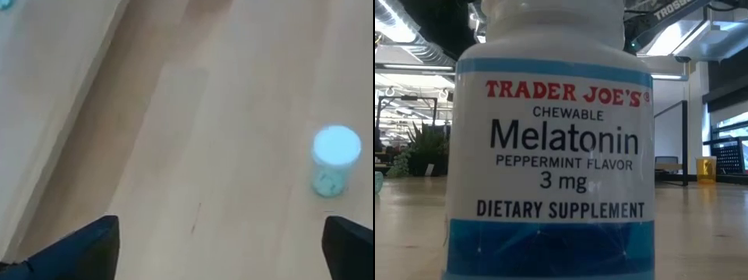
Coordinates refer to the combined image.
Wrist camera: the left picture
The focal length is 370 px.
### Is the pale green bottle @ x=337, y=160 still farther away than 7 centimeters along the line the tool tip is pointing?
yes

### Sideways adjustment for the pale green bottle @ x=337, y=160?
7.7 centimeters to the right

